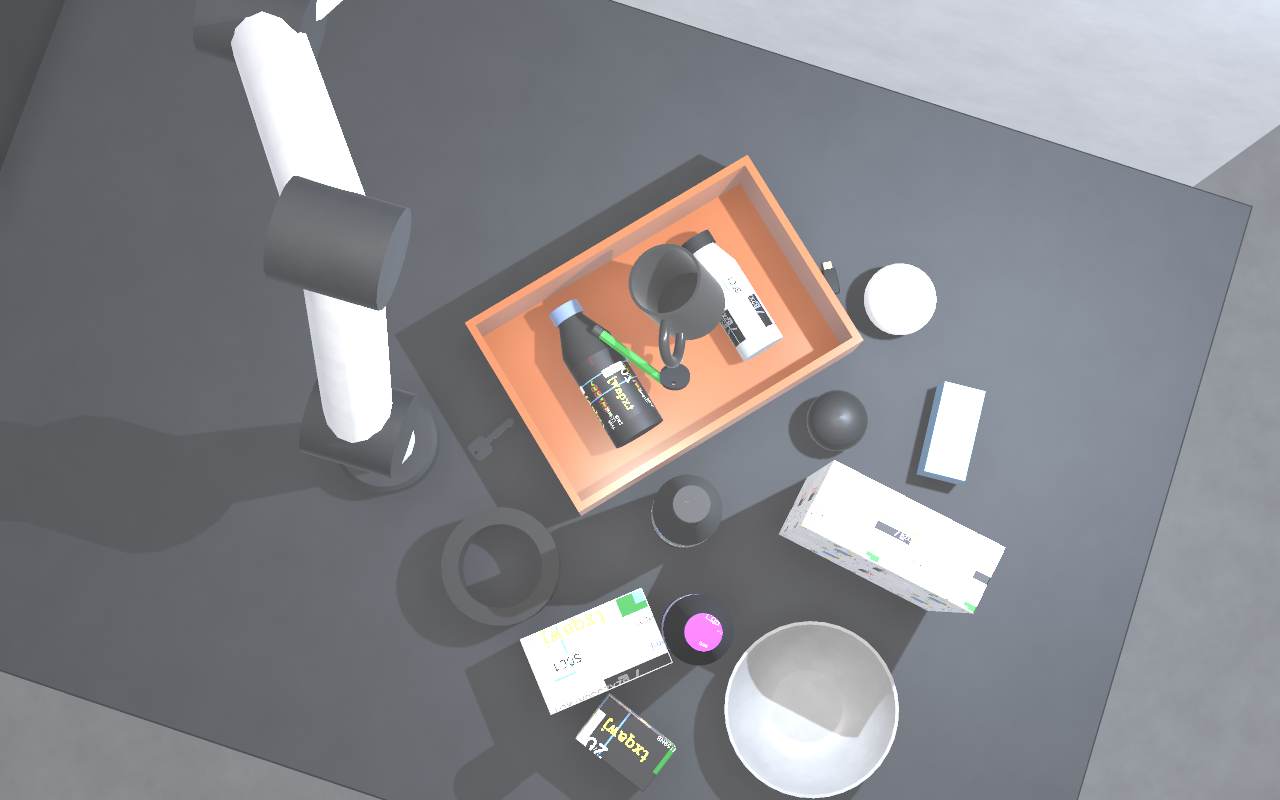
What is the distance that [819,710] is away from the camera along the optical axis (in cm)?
158.9

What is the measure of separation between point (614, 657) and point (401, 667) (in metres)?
0.208

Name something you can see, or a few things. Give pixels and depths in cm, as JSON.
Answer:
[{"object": "bottle", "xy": [739, 299], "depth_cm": 158.8}, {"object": "bowl", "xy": [811, 709], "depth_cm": 158.9}]

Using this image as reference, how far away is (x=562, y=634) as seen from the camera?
1536 mm

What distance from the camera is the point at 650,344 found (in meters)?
1.627

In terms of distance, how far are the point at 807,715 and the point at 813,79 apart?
604 millimetres

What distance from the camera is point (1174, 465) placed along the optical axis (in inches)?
63.79

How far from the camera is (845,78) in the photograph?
166.0 centimetres

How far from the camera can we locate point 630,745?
1535 millimetres

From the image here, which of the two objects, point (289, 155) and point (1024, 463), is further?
point (1024, 463)

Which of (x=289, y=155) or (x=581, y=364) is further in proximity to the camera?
(x=581, y=364)

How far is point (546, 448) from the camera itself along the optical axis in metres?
1.543

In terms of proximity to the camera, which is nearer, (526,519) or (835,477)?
(835,477)

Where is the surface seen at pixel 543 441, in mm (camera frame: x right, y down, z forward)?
(-86, 37, 1543)

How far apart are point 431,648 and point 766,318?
436 millimetres

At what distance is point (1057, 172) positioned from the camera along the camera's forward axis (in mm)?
1651

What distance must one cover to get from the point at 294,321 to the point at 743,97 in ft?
1.572

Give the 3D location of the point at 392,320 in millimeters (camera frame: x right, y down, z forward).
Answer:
(-234, -75, 1631)
